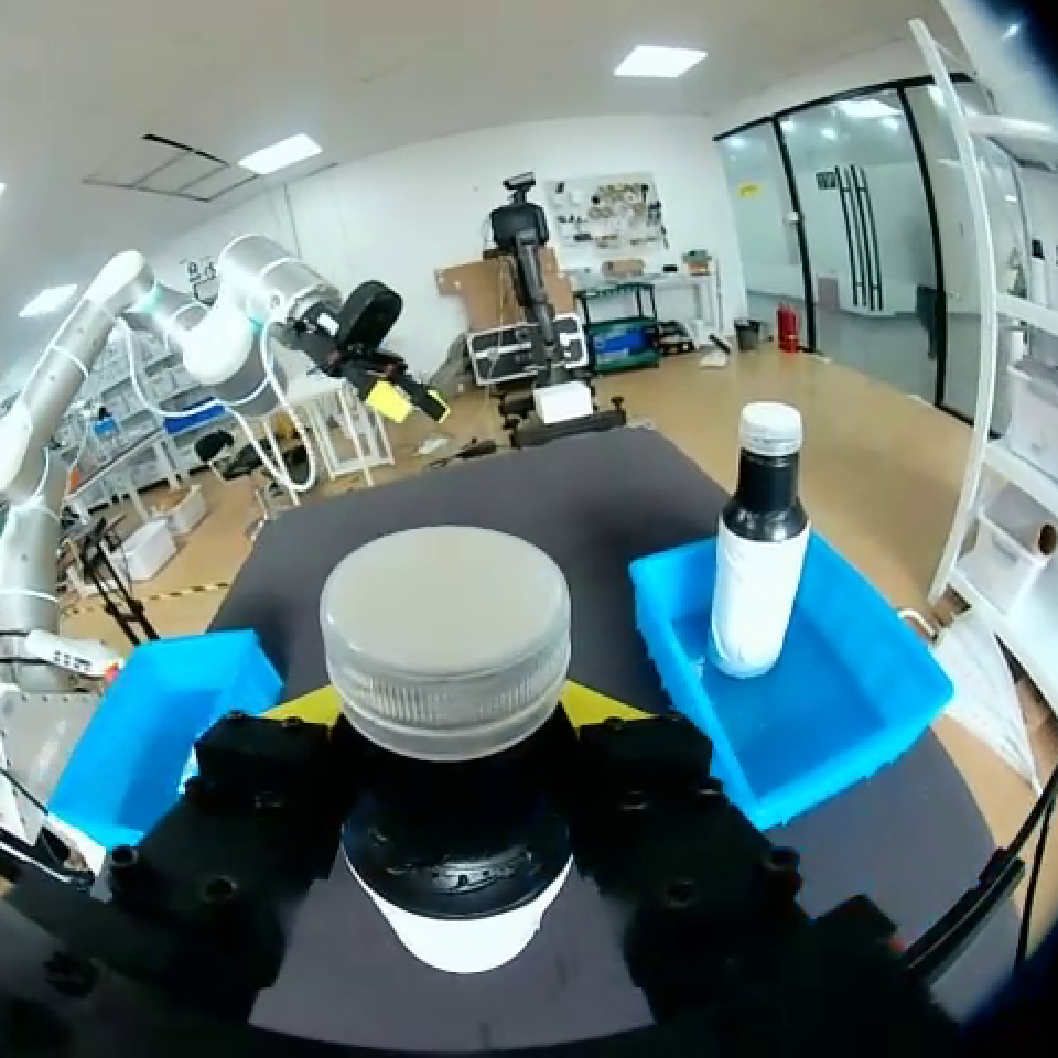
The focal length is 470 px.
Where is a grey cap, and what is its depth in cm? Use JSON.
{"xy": [448, 640], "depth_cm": 7.2}
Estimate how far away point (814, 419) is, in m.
2.238
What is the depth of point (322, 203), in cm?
342.1
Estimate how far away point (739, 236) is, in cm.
365.8
